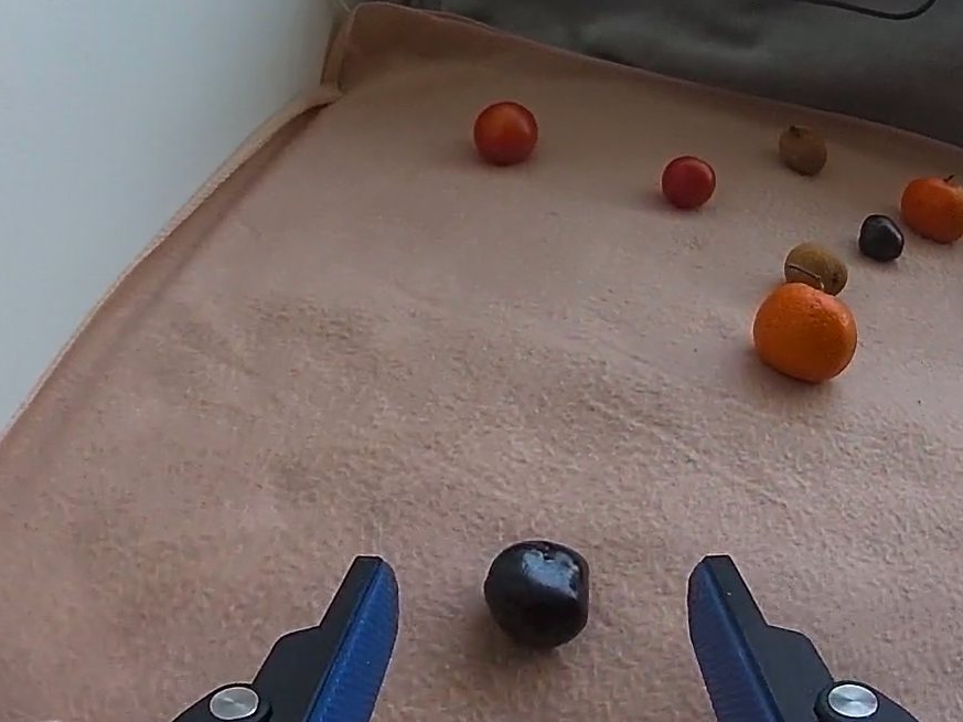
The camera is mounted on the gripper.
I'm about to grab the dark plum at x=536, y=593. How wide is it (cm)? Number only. 2.3
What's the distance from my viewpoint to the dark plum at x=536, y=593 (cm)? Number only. 14.3
